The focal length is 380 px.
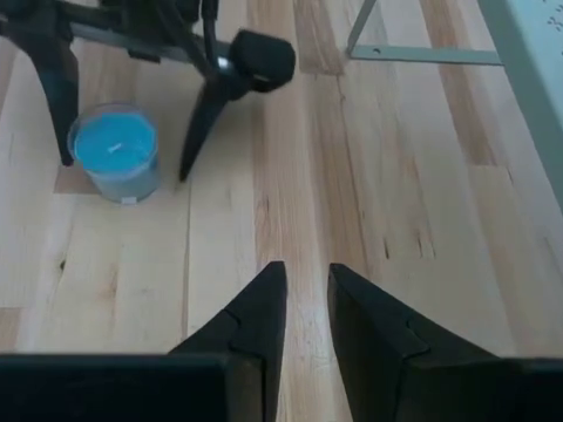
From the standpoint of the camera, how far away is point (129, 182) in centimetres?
22.2

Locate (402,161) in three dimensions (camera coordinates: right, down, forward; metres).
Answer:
(0.095, -0.039, 0.301)

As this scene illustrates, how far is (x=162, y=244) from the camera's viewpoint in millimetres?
244

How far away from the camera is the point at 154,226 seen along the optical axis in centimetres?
24.8

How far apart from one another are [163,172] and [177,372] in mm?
245

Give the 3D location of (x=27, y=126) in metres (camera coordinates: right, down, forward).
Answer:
(-0.178, -0.060, 0.260)

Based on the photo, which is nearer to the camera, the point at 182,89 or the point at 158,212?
the point at 158,212

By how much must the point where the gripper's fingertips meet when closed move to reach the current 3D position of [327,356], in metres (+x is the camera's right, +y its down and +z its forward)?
(0.020, 0.071, 0.125)

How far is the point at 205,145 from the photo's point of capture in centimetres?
27.8

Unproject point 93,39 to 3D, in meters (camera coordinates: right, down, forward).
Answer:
(-0.108, -0.099, 0.215)

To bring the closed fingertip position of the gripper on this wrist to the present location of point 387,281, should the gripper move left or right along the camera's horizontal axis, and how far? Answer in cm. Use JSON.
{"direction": "right", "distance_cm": 6.4}

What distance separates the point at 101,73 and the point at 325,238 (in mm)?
211

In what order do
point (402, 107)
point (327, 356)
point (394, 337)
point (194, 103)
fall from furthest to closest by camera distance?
point (402, 107)
point (194, 103)
point (327, 356)
point (394, 337)

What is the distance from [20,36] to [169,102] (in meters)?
0.108

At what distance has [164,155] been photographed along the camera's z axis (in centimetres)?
26.9

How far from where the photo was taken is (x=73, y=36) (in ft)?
0.697

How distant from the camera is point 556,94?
5.21 inches

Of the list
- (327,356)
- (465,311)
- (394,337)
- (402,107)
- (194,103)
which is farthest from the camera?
(402,107)

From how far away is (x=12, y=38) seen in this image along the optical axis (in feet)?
0.627

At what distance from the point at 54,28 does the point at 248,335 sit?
212 millimetres

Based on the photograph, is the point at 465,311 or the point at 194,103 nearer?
the point at 465,311

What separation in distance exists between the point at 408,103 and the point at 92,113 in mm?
246

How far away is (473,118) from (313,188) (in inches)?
6.47

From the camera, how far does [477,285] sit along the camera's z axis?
270mm

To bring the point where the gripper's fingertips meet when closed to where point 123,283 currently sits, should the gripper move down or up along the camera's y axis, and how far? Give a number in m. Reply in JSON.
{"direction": "down", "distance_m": 0.025}

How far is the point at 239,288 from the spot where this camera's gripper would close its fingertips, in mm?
140

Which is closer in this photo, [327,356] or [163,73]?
[327,356]
